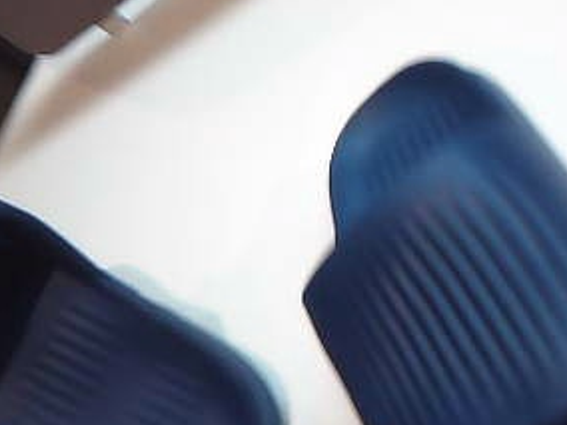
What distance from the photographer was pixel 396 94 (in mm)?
405

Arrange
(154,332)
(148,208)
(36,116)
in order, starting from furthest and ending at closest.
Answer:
(36,116)
(148,208)
(154,332)

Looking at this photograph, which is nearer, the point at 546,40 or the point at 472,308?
the point at 472,308

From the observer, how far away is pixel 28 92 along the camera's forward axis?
1.06 metres

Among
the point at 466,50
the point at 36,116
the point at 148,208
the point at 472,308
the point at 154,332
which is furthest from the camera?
the point at 36,116

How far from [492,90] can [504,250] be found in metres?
0.12

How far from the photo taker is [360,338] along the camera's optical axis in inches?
10.59

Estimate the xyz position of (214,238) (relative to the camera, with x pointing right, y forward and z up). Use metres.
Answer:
(-0.040, 0.527, -0.015)

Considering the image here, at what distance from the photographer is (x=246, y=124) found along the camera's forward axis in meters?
0.58

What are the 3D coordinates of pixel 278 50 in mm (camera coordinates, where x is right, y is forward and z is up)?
(-3, 605, 107)

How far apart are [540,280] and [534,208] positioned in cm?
2.5

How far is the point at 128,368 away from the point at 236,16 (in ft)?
1.26

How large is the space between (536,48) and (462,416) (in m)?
0.21

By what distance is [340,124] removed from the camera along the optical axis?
491 mm

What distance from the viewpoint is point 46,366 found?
0.38m

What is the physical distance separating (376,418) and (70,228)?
1.603 feet

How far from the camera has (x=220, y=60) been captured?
674mm

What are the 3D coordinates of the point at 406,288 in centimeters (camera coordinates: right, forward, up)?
(3.5, 26.0, -2.2)

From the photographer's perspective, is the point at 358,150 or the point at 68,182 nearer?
the point at 358,150

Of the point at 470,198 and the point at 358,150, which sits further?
the point at 358,150

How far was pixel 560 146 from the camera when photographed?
1.156 ft

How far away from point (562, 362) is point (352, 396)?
69mm

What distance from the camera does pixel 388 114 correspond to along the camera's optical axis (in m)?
0.40
